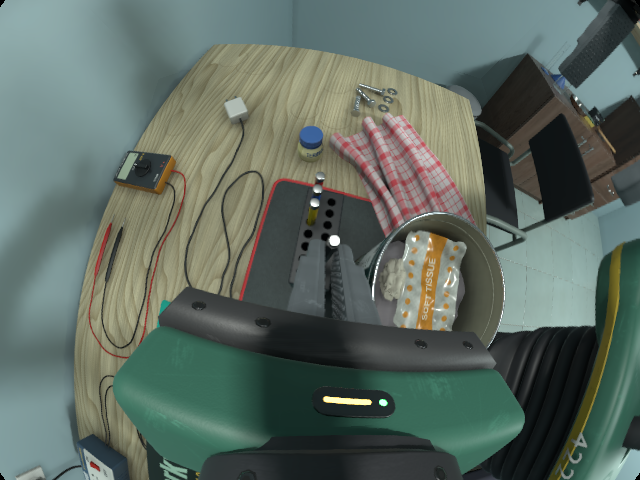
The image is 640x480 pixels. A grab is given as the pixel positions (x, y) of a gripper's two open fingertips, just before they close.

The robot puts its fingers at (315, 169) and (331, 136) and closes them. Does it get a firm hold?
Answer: No

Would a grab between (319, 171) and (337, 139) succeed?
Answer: No

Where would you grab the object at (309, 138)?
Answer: [[291, 146], [329, 149]]

